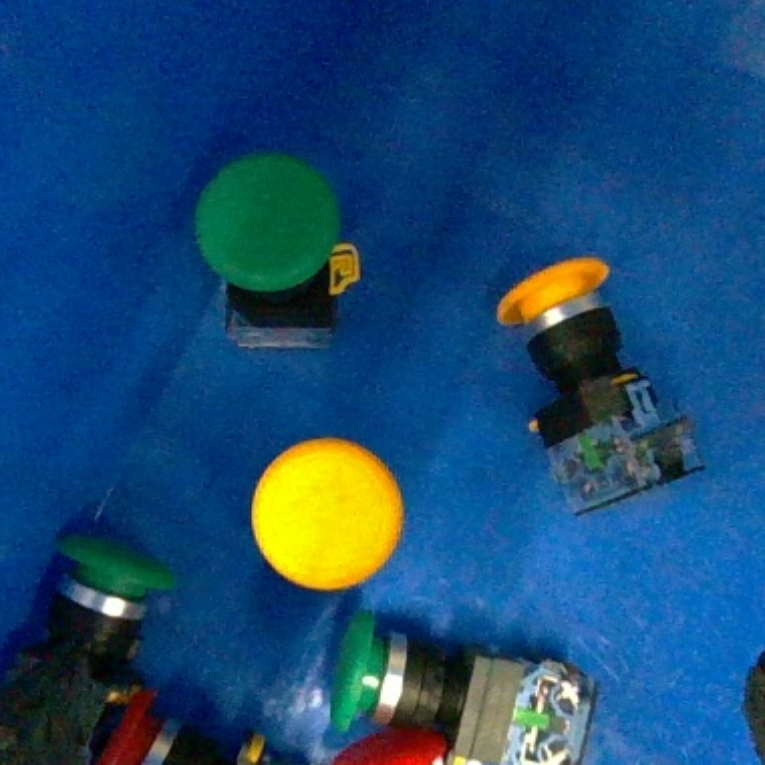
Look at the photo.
width of the yellow button: 3.8 centimetres
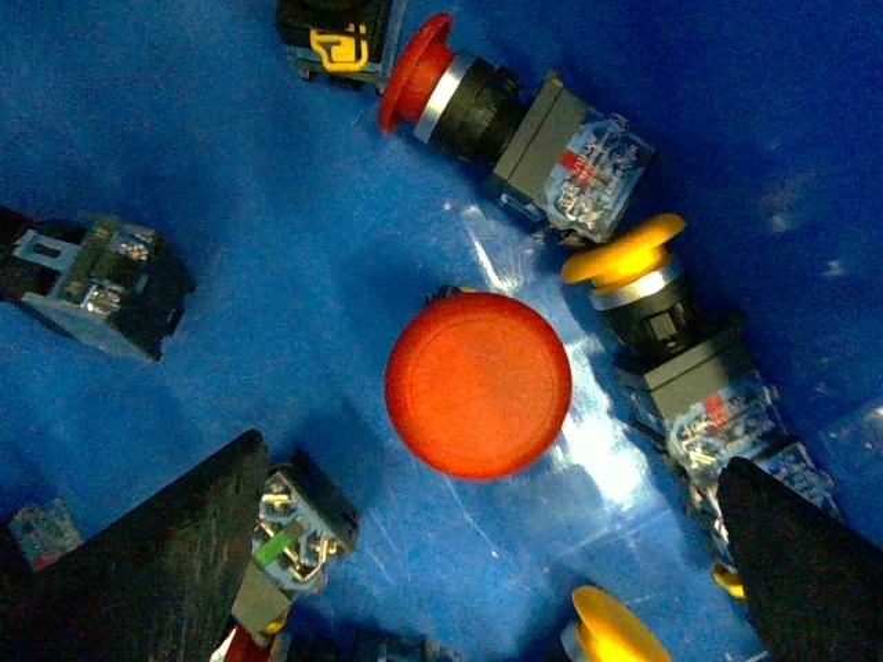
width of the upright red button at <478, 382>: 3.6 centimetres
